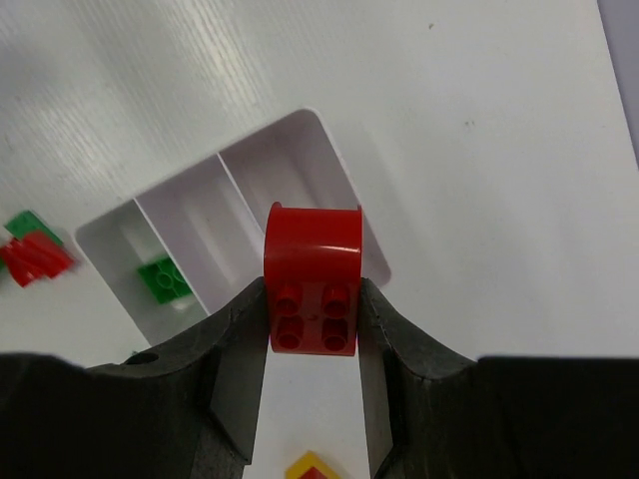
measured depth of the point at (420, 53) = 11.9 inches
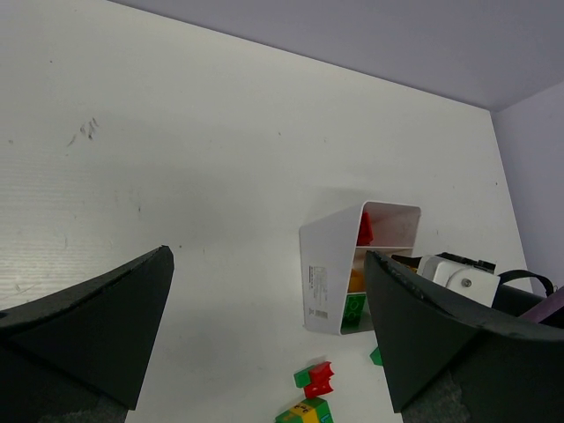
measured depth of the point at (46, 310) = 3.1 inches
